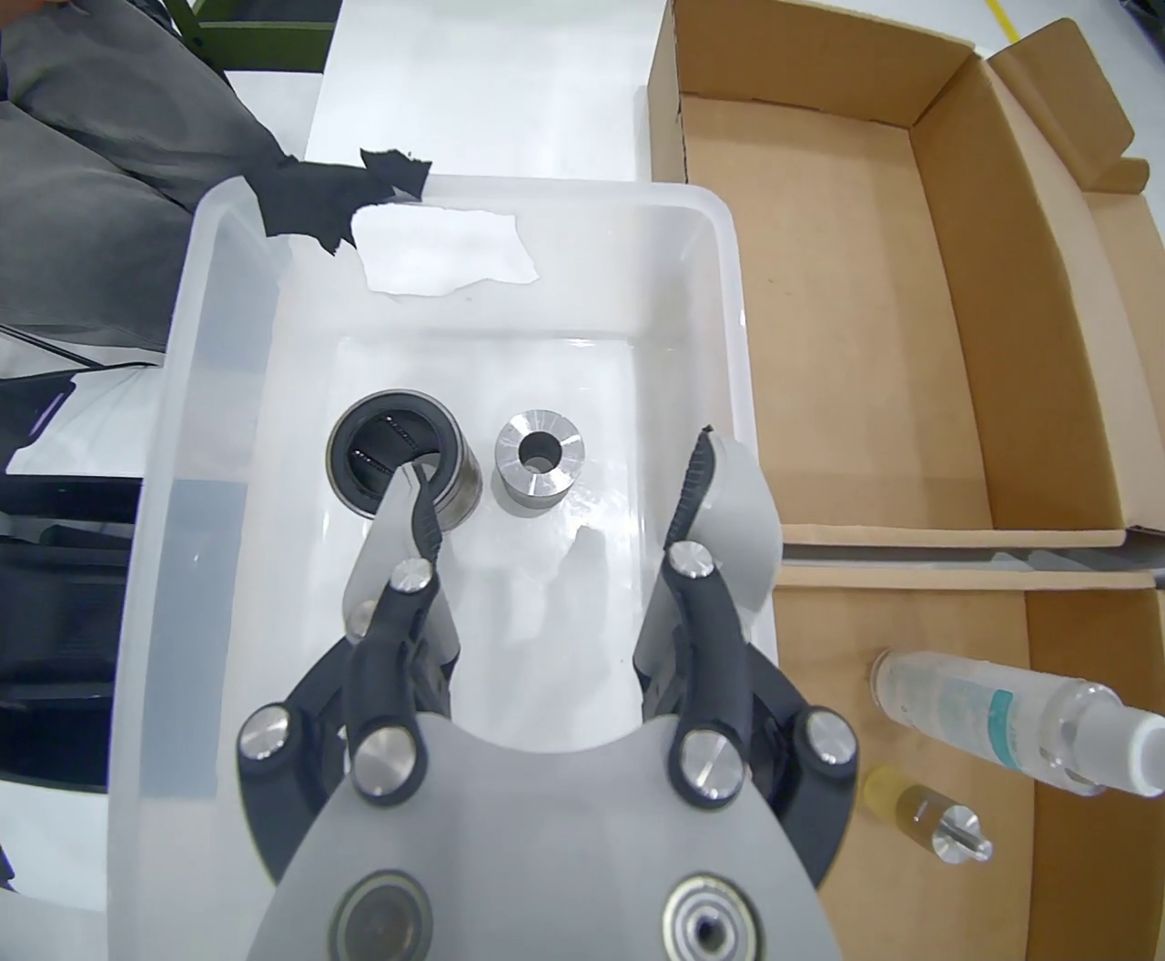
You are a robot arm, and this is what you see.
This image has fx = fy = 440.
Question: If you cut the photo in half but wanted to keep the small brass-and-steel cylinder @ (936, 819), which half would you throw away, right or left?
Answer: left

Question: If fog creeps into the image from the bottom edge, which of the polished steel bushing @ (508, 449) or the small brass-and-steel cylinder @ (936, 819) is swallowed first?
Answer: the small brass-and-steel cylinder

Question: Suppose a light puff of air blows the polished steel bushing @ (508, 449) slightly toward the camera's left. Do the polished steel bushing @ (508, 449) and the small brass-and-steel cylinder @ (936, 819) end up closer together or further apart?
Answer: further apart

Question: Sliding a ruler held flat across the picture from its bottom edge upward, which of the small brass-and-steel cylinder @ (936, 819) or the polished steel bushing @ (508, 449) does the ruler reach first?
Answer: the small brass-and-steel cylinder

